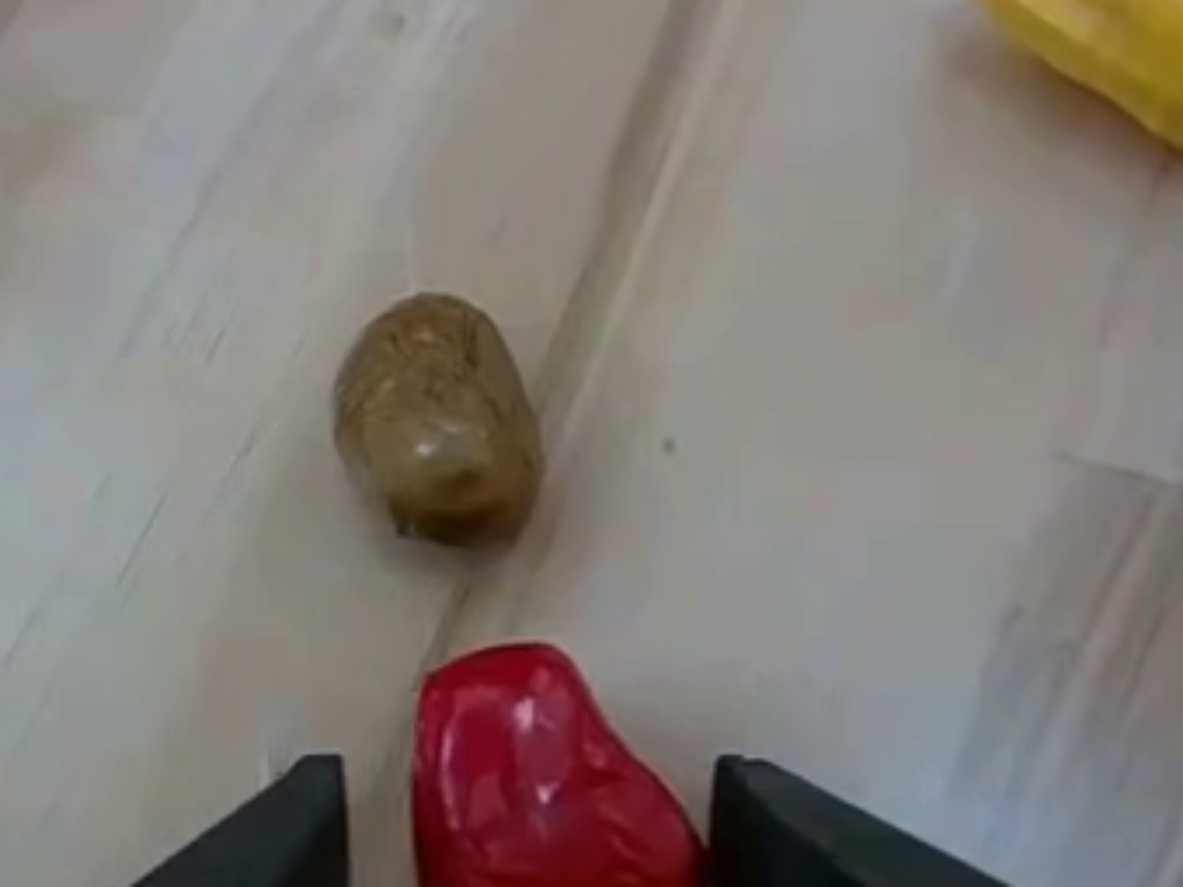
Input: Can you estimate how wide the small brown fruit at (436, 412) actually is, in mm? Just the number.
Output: 22
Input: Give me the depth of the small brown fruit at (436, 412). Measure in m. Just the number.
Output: 0.121
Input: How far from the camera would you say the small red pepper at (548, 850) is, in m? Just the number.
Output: 0.098
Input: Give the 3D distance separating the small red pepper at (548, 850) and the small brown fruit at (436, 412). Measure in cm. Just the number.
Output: 4.9
